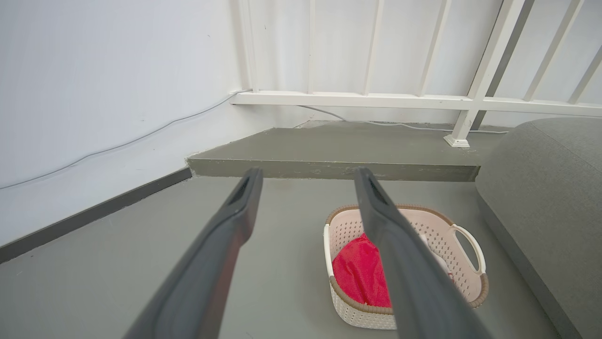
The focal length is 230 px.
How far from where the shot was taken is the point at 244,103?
0.81 metres

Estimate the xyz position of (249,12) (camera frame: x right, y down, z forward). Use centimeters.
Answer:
(-14.9, -44.0, 67.3)

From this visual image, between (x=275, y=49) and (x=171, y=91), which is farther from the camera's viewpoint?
(x=275, y=49)

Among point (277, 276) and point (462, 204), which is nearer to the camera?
point (277, 276)

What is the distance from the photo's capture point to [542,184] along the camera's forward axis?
433 mm

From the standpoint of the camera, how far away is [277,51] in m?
0.84

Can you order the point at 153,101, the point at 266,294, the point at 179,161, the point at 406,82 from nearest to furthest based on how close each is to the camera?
the point at 266,294, the point at 153,101, the point at 179,161, the point at 406,82

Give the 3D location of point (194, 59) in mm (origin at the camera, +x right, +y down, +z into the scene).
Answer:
(-305, -295, 661)

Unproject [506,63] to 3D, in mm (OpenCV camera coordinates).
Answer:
(835, -391, 883)

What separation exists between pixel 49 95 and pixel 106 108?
0.11 metres

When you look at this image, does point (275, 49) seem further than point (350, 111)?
No

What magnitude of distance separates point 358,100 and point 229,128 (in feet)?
1.55

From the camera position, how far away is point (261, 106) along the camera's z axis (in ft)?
2.96

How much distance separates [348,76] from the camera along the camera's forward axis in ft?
3.22

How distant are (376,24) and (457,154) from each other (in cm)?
53.9

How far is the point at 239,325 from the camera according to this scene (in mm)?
458

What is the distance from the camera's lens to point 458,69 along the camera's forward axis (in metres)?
0.94

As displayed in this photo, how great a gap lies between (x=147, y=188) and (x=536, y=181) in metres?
1.02

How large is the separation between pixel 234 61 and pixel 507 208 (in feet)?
2.79

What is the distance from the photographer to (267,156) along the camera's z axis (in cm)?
81.2

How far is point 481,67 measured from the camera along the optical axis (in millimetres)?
740

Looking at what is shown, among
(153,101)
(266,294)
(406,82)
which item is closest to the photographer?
(266,294)

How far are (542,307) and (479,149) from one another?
0.58 m
